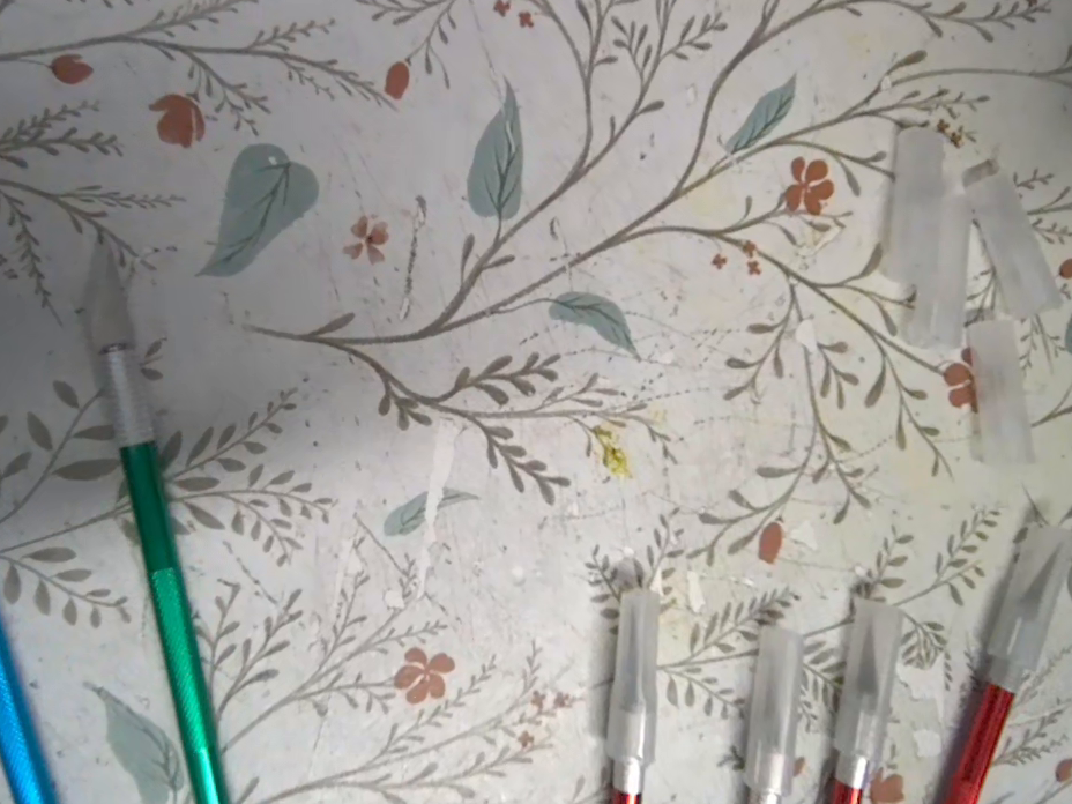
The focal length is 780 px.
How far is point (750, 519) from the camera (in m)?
0.216
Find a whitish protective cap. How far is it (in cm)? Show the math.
Position in the image: (1043, 558)
Edge pixels: (1000, 685), (1055, 527)
Span in the image = sqrt((1055 - 1000)**2 + (685 - 527)**2) = 167 px
Physical span ~ 4.7 cm
Depth = focal length * physical span / span in the image = 780 * 4.7 / 167 = 22.0 cm
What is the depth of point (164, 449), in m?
0.179
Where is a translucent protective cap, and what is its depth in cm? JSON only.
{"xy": [875, 635], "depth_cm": 21.6}
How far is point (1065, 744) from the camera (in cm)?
24.3
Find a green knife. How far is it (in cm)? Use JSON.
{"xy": [112, 337], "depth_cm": 17.2}
